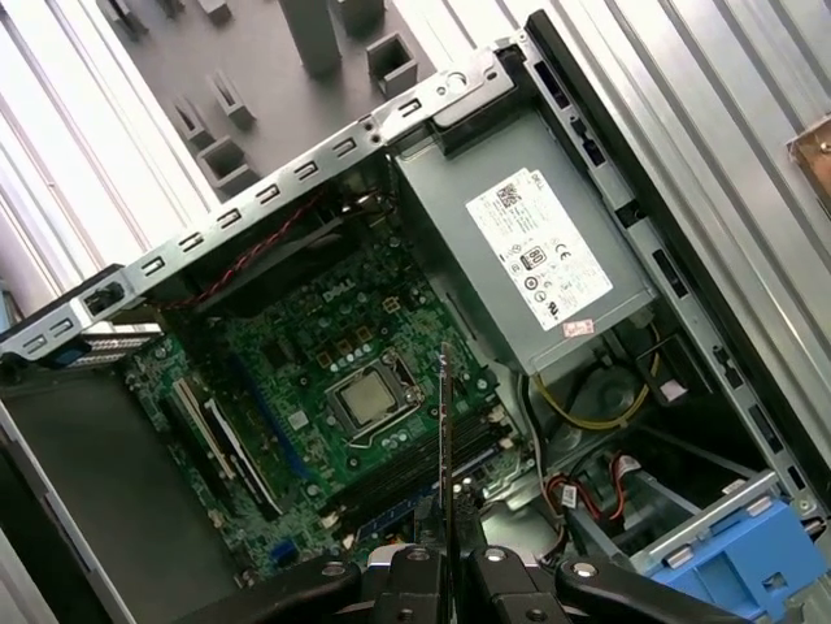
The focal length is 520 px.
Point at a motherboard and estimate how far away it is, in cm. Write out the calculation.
Pixel: (292, 410)
Endpoints: (189, 482), (459, 329)
Size in the image = √((459 − 189)² + (482 − 329)²) = 310 px
Actual size ≈ 24.3 cm
Distance = focal length × actual size ÷ size in the image = 520 × 24.3 ÷ 310 = 40.8 cm
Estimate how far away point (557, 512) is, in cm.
38.3
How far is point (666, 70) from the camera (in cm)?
42.6
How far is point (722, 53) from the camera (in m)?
0.43
